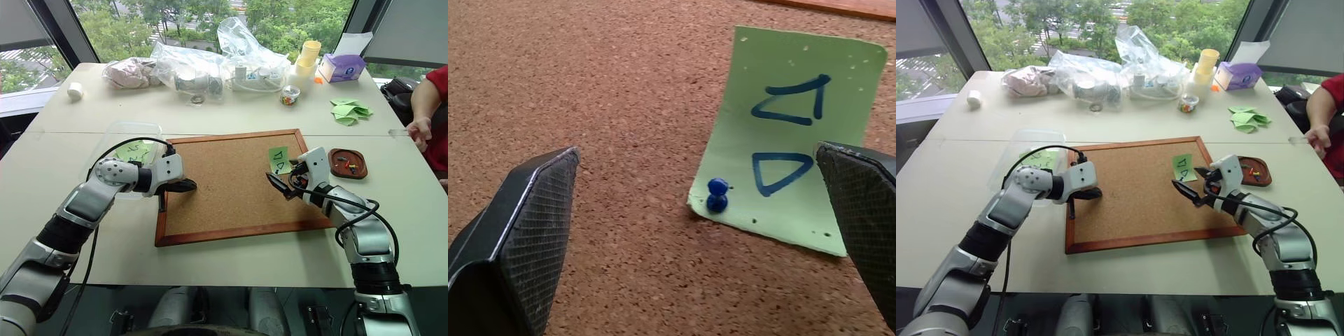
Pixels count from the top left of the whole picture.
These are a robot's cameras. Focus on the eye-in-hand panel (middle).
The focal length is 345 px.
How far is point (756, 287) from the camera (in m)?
0.10
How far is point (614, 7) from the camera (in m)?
0.20
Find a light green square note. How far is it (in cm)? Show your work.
Pixel: (790, 135)
Edge pixels: (764, 235), (807, 34)
Apparent span = sqrt((807 - 764)^2 + (235 - 34)^2) = 206 px
True span: about 7.2 cm
Distance = focal length * true span / apparent span = 345 * 7.2 / 206 = 12.1 cm
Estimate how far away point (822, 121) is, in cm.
12.9
